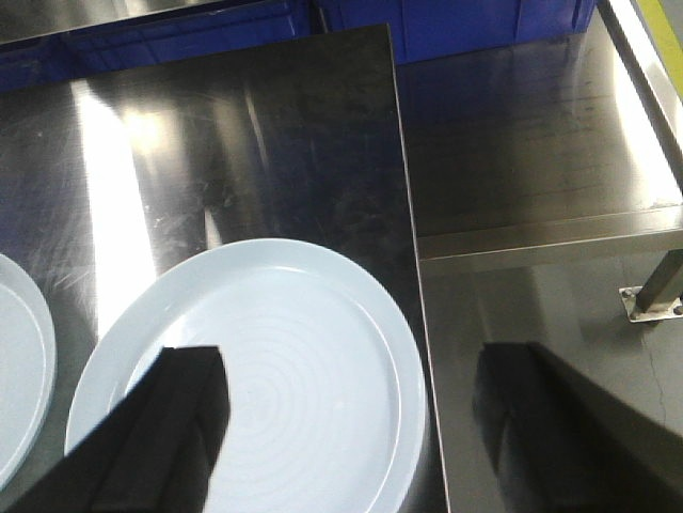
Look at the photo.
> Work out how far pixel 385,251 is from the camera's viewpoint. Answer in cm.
31 cm
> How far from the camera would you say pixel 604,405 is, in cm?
8 cm
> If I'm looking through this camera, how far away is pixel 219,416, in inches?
4 in
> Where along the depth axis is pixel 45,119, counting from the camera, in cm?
43 cm
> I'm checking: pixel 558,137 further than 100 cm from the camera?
no
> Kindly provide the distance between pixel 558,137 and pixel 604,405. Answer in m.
0.83 m
